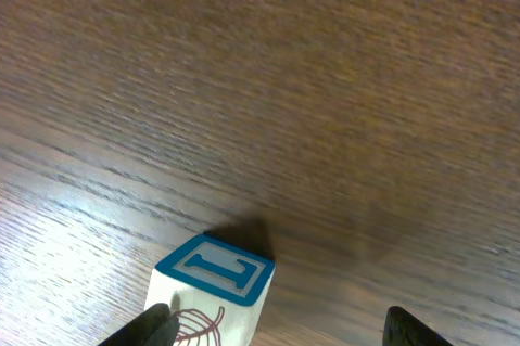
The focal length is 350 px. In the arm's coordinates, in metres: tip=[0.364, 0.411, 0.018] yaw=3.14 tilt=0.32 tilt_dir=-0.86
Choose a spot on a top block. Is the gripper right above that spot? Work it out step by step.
Top block: at (223, 270)
Spot straight below the gripper: (293, 282)
Error right in the image ≈ -0.018 m
Error up in the image ≈ 0.010 m
Image right, in the arm's axes = (cos(yaw), sin(yaw)) = (cos(3.14), sin(3.14)) = (-1.000, 0.002)
Image up, in the arm's axes = (-sin(yaw), cos(yaw)) = (-0.002, -1.000)
Move = error right · image right + error up · image up = -0.018 · (-1.000, 0.002) + 0.010 · (-0.002, -1.000) = (0.018, -0.010) m
Goal = tip + move = (0.364, 0.411) + (0.018, -0.010) = (0.382, 0.401) m
Length of the move = √(0.018² + (-0.010)²) = 0.021 m
Lined up (within 0.02 m)? 0.021 ≥ 0.02, so no
